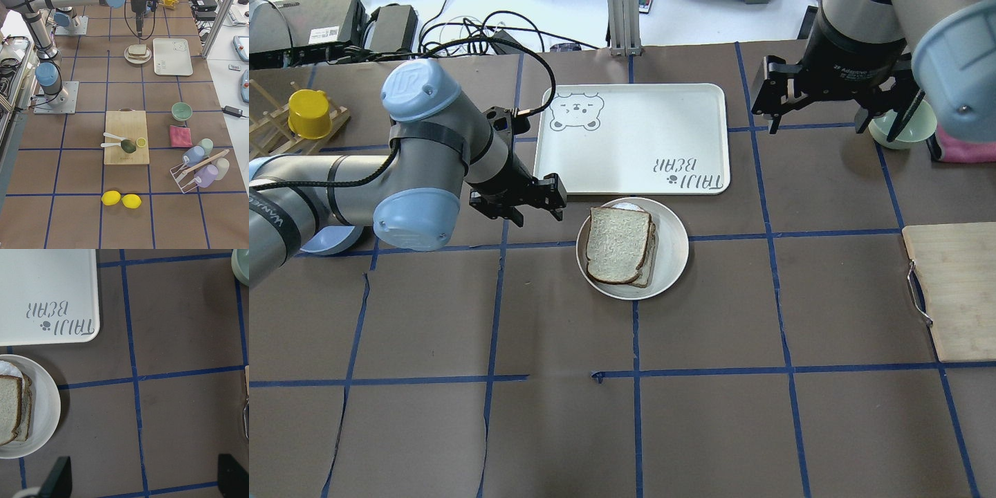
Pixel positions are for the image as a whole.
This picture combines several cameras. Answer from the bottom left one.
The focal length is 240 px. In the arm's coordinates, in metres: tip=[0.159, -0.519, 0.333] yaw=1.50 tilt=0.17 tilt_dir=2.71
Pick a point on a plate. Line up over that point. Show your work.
Plate: at (47, 405)
Where the gripper would land: (121, 410)
Offset right in the image ≈ -0.149 m
Offset up in the image ≈ 0.013 m
Image right, in the arm's axes = (cos(yaw), sin(yaw)) = (cos(1.50), sin(1.50)) = (0.071, 0.997)
Image up, in the arm's axes = (-sin(yaw), cos(yaw)) = (-0.997, 0.071)
Move = offset right * image right + offset up * image up = -0.149 * (0.071, 0.997) + 0.013 * (-0.997, 0.071) = (-0.024, -0.148) m
New position = tip + move = (0.159, -0.519) + (-0.024, -0.148) = (0.135, -0.667) m
Distance to move = sqrt((-0.024)^2 + (-0.148)^2) = 0.150 m
Lined up to begin with (within 0.02 m)? 0.150 >= 0.02, so no
